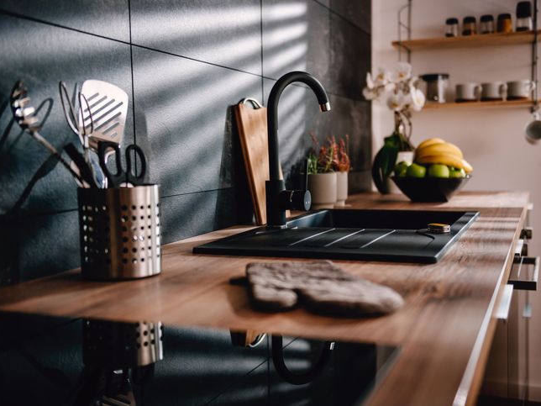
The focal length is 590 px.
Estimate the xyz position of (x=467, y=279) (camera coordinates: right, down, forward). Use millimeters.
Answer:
(290, 113, 865)

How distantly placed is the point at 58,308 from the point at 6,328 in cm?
6

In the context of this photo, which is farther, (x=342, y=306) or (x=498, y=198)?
(x=498, y=198)

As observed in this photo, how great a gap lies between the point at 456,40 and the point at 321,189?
138cm

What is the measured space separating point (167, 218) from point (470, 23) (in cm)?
212

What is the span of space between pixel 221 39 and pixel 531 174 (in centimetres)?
195

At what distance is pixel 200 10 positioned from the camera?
1.39 metres

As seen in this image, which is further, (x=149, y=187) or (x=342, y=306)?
(x=149, y=187)

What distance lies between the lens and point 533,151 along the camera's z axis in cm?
282

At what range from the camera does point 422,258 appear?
999 millimetres

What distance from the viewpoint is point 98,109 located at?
102 centimetres

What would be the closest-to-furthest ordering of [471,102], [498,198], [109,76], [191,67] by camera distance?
1. [109,76]
2. [191,67]
3. [498,198]
4. [471,102]

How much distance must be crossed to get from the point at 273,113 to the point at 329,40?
107 centimetres

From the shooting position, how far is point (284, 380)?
1.97ft

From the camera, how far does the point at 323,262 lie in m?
0.93

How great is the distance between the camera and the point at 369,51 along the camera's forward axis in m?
2.91

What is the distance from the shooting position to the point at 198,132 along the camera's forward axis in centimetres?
140

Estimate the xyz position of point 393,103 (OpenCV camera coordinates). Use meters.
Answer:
(0.55, -0.44, 2.62)

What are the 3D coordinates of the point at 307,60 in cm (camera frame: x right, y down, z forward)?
(13, -51, 212)

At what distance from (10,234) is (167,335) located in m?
0.36

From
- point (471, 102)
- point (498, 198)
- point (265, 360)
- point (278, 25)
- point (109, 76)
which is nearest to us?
point (265, 360)

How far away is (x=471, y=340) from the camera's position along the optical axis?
2.00 feet

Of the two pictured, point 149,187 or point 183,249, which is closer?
point 149,187
